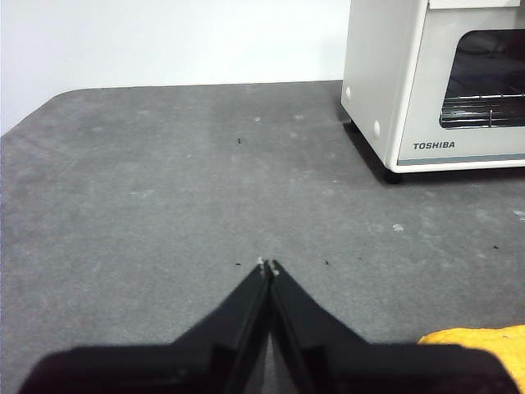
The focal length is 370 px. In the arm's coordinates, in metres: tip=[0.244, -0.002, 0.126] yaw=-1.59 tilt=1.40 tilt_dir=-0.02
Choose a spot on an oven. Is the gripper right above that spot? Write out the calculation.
Oven: pixel (435, 81)
Where the gripper would land: below the image
Error right in the image ≈ 0.146 m
Error up in the image ≈ 0.243 m
Image right, in the arm's axes = (cos(yaw), sin(yaw)) = (cos(-1.59), sin(-1.59)) = (-0.019, -1.000)
Image up, in the arm's axes = (-sin(yaw), cos(yaw)) = (1.000, -0.019)
Move = error right · image right + error up · image up = 0.146 · (-0.019, -1.000) + 0.243 · (1.000, -0.019) = (0.240, -0.151) m
Goal = tip + move = (0.244, -0.002) + (0.240, -0.151) = (0.484, -0.153) m
Distance to move = √(0.240² + (-0.151)²) = 0.284 m
Lined up (within 0.02 m)? 0.284 ≥ 0.02, so no
